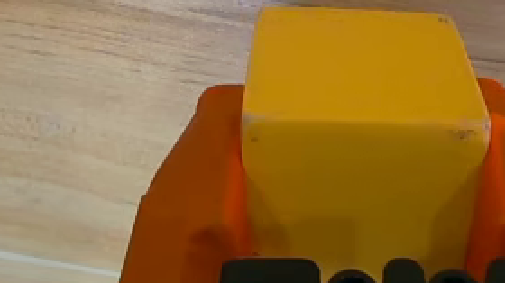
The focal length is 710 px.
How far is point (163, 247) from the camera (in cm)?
9.8
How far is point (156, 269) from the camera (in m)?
0.10
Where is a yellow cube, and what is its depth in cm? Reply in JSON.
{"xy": [365, 112], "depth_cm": 11.4}
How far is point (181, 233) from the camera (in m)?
0.10
